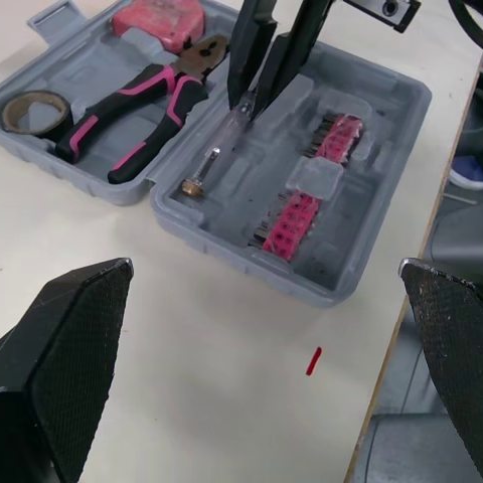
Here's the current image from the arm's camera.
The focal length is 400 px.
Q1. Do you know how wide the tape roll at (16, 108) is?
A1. 4.2 cm or so.

